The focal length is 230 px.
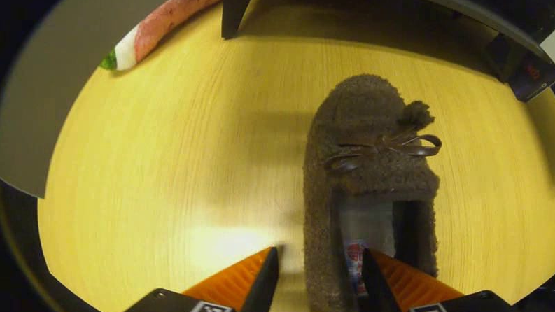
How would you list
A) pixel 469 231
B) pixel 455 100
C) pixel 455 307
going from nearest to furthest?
pixel 455 307 → pixel 469 231 → pixel 455 100

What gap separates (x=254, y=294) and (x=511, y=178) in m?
0.314

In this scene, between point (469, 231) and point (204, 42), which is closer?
point (469, 231)

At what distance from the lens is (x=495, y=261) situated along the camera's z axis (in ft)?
0.429

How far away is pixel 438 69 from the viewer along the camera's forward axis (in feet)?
0.748

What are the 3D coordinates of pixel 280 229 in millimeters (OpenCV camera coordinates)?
(0, 67, 170)

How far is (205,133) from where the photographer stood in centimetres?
20.6

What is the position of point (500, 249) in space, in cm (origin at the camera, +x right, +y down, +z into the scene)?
(24.3, 12.3, 13.4)

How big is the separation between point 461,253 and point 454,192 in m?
0.075

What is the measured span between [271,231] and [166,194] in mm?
104

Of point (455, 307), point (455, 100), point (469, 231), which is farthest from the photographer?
point (455, 100)

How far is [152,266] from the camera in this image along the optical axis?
0.164m

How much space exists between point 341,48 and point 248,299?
0.951 feet

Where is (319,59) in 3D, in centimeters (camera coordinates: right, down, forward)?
(4.4, -12.8, 23.5)

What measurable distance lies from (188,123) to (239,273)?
16.3 cm

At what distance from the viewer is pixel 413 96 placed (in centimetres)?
21.2

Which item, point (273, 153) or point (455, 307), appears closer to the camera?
point (455, 307)

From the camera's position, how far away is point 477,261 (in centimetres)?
13.7

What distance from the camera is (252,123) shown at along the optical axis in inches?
8.12

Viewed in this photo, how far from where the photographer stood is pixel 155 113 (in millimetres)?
220

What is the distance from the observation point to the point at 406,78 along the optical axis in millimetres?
222

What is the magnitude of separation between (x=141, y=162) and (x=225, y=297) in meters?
0.176

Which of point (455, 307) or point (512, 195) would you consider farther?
point (512, 195)
